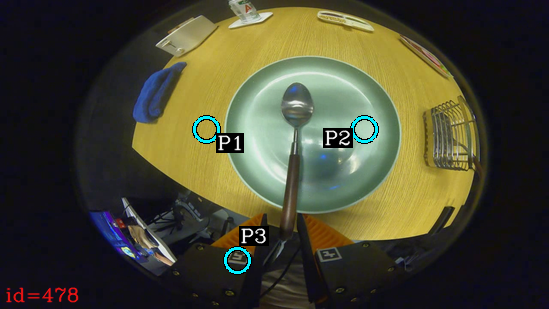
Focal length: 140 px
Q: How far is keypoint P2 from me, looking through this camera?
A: about 0.146 metres
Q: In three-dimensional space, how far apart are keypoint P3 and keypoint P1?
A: about 0.218 metres
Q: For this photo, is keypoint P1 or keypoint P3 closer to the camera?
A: keypoint P3
